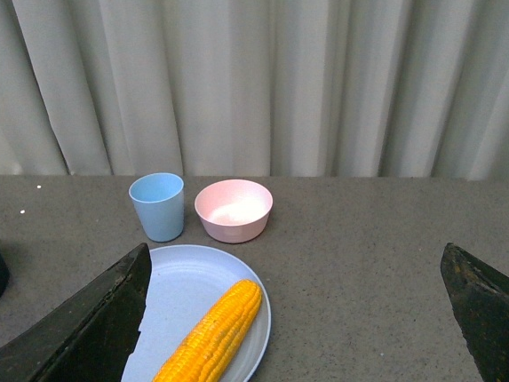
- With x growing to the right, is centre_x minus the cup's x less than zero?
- No.
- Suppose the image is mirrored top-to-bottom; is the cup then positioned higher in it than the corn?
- No.
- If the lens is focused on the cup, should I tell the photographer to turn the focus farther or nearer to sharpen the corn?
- Nearer.
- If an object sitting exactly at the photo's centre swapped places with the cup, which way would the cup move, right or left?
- Right.
